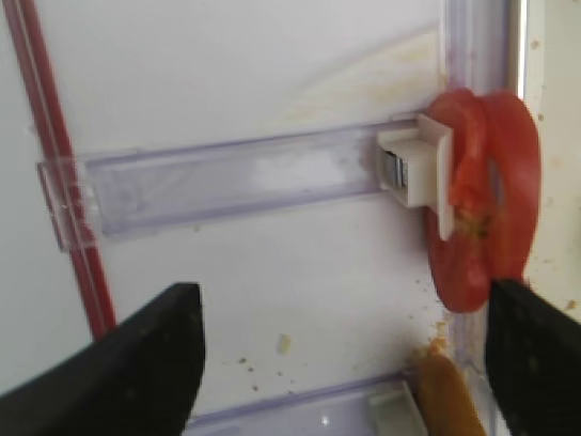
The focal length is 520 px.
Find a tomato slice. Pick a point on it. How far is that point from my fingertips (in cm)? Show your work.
Where the fingertips would meet: at (347, 317), depth ≈ 12.1 cm
Tomato slice: at (487, 248), depth ≈ 19.4 cm
Forward = object depth - fingertip depth = 19.4 - 12.1 = 7.3 cm
Right of the fingertips ≈ 5.2 cm
Down from the fingertips ≈ -0.9 cm
Distance = sqrt(forward^2 + right^2 + down^2) = sqrt(7.3^2 + 5.2^2 + (-0.9)^2) = 9.0 cm
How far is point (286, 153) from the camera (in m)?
0.225
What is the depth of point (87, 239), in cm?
22.1
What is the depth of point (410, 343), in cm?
27.0
